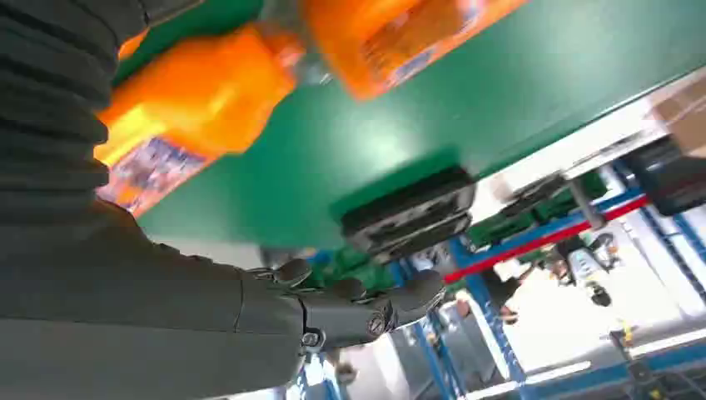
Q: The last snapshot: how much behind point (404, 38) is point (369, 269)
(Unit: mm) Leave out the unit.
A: 2329
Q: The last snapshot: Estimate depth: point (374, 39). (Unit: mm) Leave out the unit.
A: 208
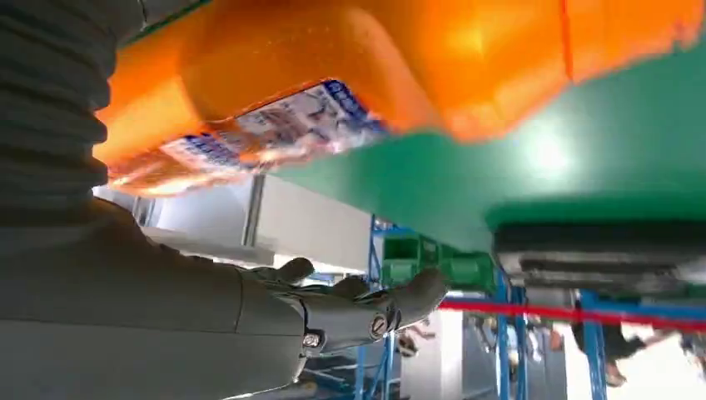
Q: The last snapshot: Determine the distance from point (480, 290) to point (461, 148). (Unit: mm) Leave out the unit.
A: 2172
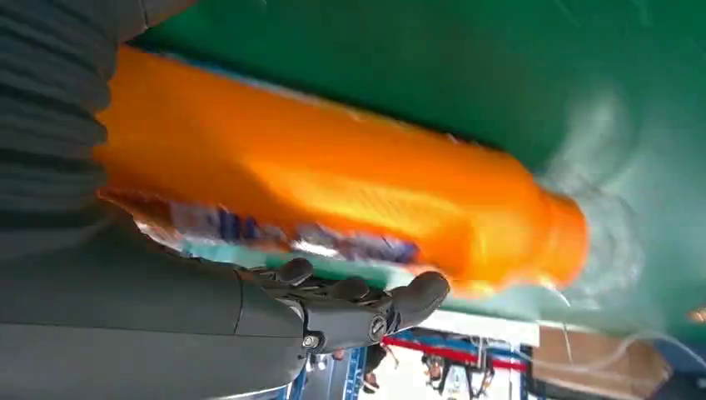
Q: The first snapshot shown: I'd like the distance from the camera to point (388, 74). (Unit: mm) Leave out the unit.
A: 229
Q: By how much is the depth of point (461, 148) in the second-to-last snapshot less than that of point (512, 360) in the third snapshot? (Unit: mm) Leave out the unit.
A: 1699
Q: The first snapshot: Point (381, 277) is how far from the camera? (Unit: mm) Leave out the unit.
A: 2518
